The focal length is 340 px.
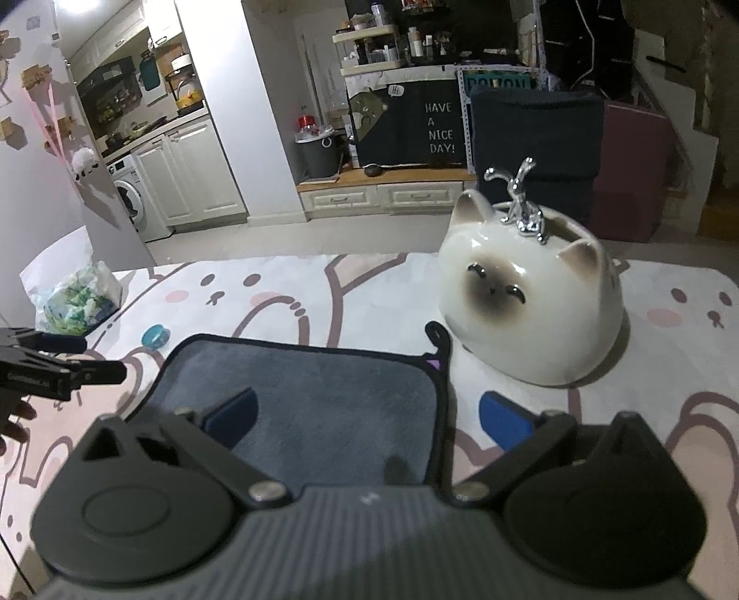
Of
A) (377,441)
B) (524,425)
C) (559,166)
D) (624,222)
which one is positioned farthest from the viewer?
(624,222)

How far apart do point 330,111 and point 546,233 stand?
2.255 meters

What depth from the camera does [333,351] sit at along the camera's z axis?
0.316 m

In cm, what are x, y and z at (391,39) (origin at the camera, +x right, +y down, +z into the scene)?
(11.7, -143.0, 135.9)

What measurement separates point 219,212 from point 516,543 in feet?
8.679

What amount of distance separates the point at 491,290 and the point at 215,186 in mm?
2398

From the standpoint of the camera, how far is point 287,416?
10.58 inches

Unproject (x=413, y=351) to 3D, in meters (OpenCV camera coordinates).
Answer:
(0.040, 0.033, 0.304)

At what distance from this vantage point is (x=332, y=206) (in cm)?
204.8

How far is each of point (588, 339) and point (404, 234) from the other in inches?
65.85

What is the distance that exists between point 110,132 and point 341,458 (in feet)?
12.526

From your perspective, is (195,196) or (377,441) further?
(195,196)

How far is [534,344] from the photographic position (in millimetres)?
224

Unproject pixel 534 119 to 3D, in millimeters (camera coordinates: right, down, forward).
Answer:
(433, -510, 720)

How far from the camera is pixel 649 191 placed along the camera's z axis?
1198 millimetres

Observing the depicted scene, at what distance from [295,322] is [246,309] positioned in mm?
77

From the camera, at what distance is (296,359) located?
31.6 cm

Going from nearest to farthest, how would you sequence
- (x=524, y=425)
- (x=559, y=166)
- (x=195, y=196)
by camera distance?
(x=524, y=425) → (x=559, y=166) → (x=195, y=196)

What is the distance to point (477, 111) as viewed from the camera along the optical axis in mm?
741

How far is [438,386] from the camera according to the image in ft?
0.867

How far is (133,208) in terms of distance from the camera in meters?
2.325

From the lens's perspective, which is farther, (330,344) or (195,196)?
(195,196)

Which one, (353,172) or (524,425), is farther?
(353,172)
